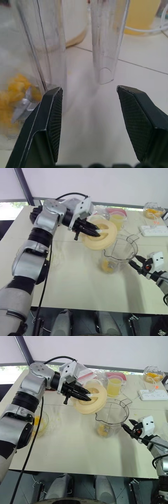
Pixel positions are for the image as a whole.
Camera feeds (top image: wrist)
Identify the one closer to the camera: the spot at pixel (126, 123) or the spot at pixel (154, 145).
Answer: the spot at pixel (154, 145)
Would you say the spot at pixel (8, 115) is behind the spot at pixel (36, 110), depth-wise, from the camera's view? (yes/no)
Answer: yes
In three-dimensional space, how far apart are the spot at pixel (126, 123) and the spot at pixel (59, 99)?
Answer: 4.5 centimeters
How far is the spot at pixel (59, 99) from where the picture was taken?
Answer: 9.0 centimeters
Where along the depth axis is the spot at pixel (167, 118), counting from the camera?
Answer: 6.5 centimeters
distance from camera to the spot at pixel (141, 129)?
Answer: 6.9 centimeters
